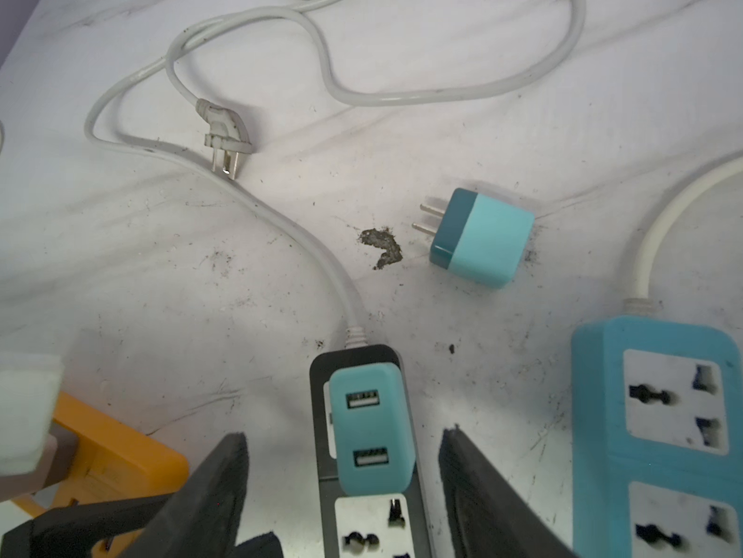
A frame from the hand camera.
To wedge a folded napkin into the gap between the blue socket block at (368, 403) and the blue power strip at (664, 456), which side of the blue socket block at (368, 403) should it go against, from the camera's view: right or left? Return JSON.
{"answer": "right"}
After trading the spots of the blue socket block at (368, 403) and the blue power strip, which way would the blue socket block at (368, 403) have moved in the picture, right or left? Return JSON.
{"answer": "right"}
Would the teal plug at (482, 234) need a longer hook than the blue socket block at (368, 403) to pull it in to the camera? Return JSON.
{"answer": "yes"}
